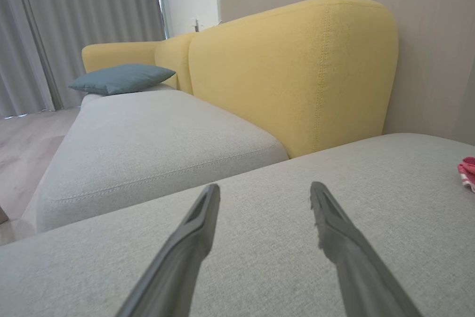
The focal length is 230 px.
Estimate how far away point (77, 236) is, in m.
0.26
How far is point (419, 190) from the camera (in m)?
0.30
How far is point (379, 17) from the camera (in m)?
0.54
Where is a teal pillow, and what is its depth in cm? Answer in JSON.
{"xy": [128, 78], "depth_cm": 133.6}
